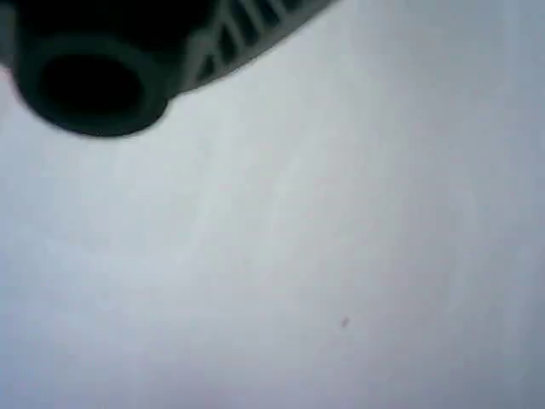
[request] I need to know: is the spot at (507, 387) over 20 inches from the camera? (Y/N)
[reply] N.
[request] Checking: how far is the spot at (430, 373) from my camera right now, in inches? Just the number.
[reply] 10.0
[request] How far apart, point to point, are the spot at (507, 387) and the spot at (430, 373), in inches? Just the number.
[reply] 2.1
